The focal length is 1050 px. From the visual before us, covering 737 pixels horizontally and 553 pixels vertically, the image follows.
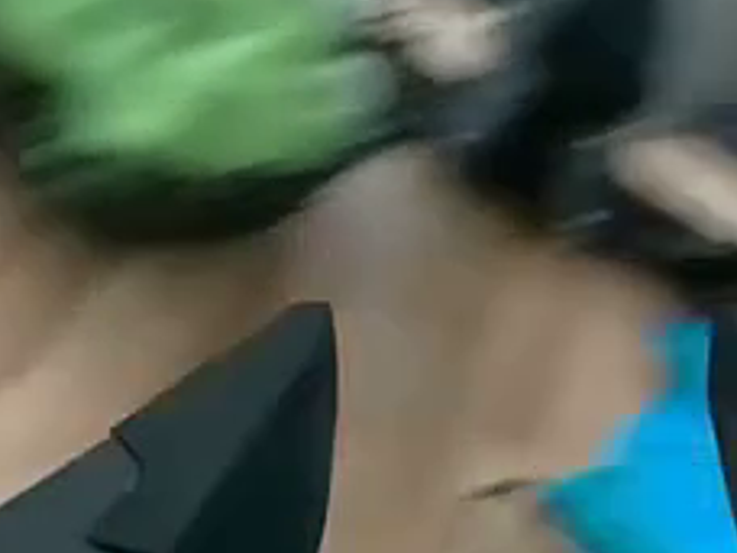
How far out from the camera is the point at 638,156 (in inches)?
30.87

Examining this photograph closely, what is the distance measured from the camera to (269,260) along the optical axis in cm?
62.5

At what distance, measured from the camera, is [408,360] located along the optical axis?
2.032 feet

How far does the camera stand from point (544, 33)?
68.0cm

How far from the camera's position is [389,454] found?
1.889 ft

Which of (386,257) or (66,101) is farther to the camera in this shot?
(386,257)

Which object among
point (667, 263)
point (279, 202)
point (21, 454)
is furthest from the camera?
point (667, 263)

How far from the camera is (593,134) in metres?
0.72

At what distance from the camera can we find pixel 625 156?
762 mm

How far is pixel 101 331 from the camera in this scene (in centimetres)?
55.5

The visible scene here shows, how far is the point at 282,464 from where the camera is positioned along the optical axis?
83 millimetres

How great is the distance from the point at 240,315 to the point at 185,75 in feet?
0.46

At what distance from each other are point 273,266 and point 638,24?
0.28m

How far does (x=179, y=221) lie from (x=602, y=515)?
285 mm

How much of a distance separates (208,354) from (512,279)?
0.22 m

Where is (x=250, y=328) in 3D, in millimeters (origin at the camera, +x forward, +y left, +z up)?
(591, 64, -27)

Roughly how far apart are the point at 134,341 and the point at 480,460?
0.655 ft

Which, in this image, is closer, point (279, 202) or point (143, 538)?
point (143, 538)

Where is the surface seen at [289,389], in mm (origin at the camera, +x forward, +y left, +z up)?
(84, 6, -9)

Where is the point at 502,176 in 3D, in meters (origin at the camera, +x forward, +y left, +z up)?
(0.739, -0.096, 0.072)

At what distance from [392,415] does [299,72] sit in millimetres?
195

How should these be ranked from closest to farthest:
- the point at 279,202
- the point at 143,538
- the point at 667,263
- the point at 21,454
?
1. the point at 143,538
2. the point at 21,454
3. the point at 279,202
4. the point at 667,263

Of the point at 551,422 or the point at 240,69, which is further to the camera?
the point at 551,422
